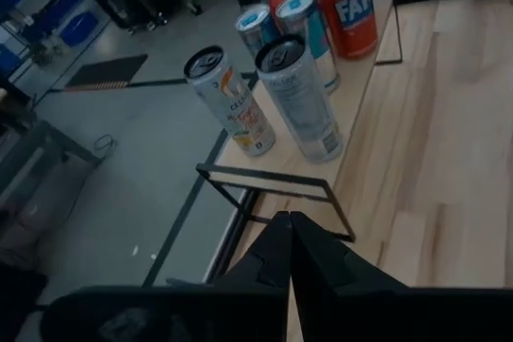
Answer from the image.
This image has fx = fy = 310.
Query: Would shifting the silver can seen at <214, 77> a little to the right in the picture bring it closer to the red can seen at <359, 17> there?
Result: yes
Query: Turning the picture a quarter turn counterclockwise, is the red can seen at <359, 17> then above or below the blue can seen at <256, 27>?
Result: above
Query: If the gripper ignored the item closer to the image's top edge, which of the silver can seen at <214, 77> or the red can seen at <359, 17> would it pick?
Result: the silver can
